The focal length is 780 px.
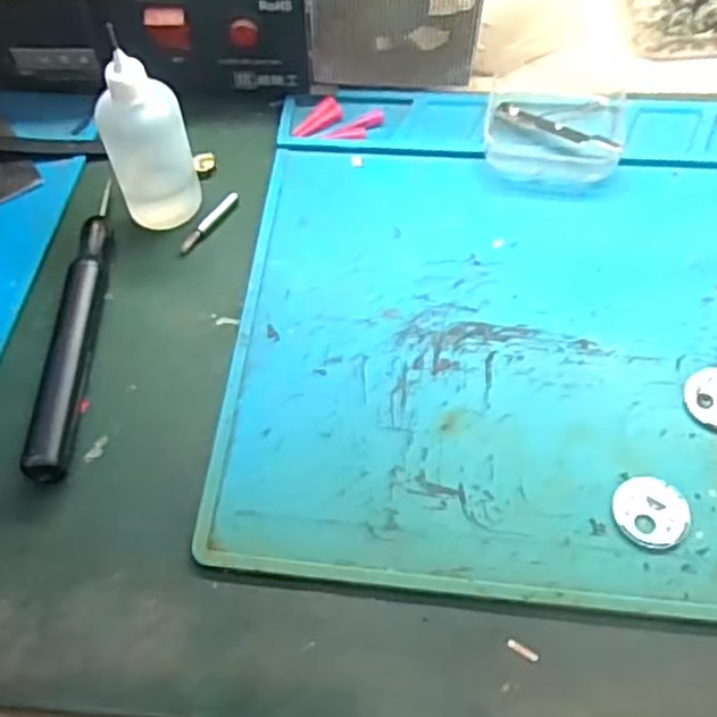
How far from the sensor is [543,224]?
0.35 m

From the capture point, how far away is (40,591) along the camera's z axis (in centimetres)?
27.6

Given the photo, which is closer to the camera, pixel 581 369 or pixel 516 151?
pixel 581 369

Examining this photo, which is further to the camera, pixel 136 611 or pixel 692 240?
pixel 692 240

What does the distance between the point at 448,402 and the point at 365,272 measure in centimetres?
7.1

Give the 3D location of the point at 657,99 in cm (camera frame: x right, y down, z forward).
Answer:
(14.6, -12.7, 38.7)

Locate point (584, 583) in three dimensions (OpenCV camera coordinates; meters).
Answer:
(0.077, 0.077, 0.271)

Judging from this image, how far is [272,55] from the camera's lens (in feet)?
1.20

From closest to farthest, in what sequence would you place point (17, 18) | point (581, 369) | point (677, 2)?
point (581, 369), point (17, 18), point (677, 2)

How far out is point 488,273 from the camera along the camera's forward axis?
1.117 feet

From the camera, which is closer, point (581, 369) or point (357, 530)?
point (357, 530)

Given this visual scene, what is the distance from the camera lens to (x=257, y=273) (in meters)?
0.34

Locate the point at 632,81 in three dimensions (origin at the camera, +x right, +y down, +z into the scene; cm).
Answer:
(14.1, -14.3, 40.7)

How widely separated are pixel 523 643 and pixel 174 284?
20.4cm

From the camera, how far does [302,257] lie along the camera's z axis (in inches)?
13.55

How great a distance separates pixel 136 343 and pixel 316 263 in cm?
8.5

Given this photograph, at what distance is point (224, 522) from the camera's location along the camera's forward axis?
0.28m

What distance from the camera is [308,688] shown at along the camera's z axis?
0.25 m

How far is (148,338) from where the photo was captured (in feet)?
1.08

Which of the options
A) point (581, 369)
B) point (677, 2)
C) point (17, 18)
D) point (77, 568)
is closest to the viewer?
point (77, 568)

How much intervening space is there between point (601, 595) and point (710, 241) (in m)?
0.17

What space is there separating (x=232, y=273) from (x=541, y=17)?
222 mm

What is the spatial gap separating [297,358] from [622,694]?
0.17 meters
